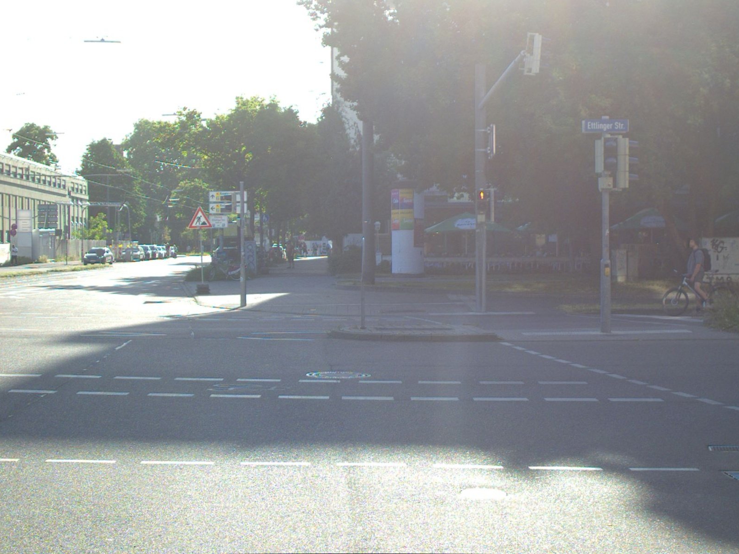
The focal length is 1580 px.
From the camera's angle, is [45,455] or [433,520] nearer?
[433,520]

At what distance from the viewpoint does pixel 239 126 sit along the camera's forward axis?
77.1 m

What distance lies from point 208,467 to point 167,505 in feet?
5.29

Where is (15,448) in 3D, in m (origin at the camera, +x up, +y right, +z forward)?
(-1.31, -2.72, 12.14)

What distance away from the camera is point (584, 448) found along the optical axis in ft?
42.0

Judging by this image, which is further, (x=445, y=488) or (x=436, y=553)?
(x=445, y=488)

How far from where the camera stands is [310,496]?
33.2ft

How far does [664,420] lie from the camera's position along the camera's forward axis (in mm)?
14848

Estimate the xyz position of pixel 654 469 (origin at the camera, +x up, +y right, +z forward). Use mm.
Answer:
(-1403, 2088, 11622)

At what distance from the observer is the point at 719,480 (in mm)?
11107

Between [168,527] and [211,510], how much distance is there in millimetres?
587

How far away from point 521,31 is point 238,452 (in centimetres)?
3381

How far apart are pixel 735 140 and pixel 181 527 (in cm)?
4131

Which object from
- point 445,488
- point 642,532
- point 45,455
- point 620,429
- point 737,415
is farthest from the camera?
point 737,415

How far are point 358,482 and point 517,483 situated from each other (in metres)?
1.09

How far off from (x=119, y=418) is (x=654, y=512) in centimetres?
604

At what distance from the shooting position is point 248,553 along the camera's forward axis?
26.8ft

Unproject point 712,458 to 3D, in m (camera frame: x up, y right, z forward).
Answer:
(-1.40, 2.67, 12.33)

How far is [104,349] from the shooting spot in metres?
22.4

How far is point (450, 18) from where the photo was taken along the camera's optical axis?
1912 inches

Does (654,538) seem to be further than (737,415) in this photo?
No

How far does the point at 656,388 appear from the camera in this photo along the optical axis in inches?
697

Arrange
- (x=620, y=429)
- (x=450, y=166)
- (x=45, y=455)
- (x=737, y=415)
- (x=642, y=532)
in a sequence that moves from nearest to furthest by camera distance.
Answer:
(x=642, y=532), (x=45, y=455), (x=620, y=429), (x=737, y=415), (x=450, y=166)
